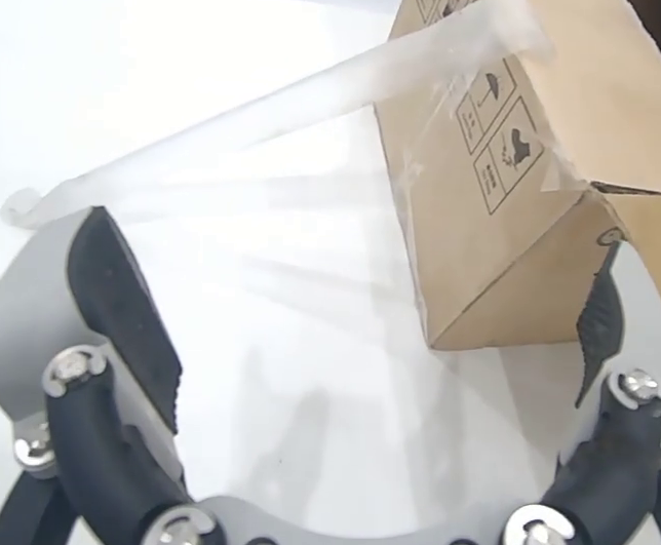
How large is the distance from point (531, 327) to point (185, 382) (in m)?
0.197

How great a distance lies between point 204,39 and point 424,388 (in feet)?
1.082

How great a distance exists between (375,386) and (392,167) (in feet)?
0.529

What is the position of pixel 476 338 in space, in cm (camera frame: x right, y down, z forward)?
(8.7, 3.9, 29.3)

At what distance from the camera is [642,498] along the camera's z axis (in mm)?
69

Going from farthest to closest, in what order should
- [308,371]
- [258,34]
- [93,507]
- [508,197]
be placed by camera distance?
[258,34]
[308,371]
[508,197]
[93,507]

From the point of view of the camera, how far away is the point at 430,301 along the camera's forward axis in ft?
0.974

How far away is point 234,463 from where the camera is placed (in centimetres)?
25.2

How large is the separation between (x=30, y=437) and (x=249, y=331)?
0.656 feet

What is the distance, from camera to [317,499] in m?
0.252

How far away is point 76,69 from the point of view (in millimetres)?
355

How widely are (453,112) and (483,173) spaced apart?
52 mm

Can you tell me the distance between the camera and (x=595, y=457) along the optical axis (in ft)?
0.240

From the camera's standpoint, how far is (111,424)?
81mm

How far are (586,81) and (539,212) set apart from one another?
7.0cm

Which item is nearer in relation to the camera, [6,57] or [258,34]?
[6,57]

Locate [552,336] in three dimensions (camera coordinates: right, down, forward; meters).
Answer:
(0.140, 0.040, 0.306)

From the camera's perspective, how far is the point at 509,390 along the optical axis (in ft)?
0.985

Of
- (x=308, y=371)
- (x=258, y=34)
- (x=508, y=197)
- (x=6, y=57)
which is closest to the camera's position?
(x=508, y=197)

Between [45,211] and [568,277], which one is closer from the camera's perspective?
[568,277]

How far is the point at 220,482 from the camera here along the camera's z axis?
0.247 metres

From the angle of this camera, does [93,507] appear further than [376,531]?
No

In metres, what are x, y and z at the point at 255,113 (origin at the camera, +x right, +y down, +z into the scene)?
(-0.043, -0.090, 0.272)
